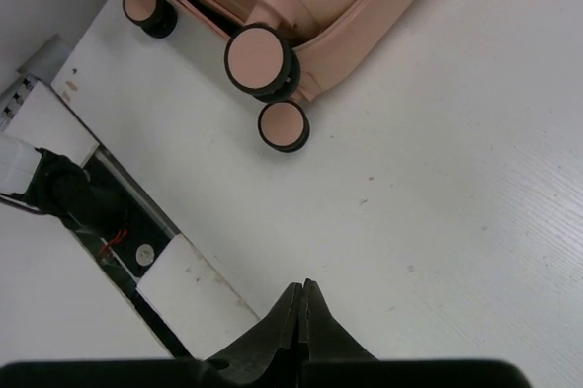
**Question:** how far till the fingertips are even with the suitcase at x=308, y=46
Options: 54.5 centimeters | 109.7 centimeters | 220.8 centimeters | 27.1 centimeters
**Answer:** 27.1 centimeters

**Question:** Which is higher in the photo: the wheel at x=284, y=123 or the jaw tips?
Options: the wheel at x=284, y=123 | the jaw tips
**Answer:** the wheel at x=284, y=123

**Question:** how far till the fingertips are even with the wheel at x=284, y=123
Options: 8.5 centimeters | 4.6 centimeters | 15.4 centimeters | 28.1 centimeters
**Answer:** 28.1 centimeters

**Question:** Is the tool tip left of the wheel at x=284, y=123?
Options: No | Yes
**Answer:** No

